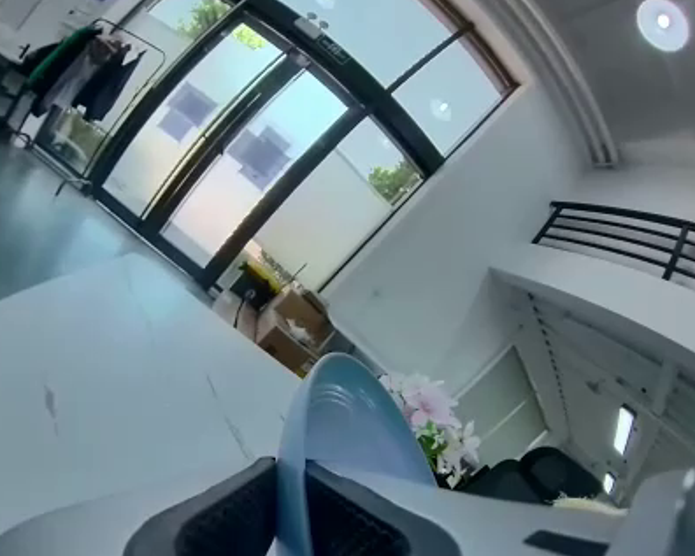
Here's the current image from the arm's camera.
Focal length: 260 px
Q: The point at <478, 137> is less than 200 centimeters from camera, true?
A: No
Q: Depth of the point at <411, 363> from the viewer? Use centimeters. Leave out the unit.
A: 297.6
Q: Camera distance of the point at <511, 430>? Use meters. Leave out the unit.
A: 4.011
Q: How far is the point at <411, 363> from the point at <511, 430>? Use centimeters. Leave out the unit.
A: 292.8
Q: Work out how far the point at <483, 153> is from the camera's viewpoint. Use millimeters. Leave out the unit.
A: 2755
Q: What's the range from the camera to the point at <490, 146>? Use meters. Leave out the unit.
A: 2.765
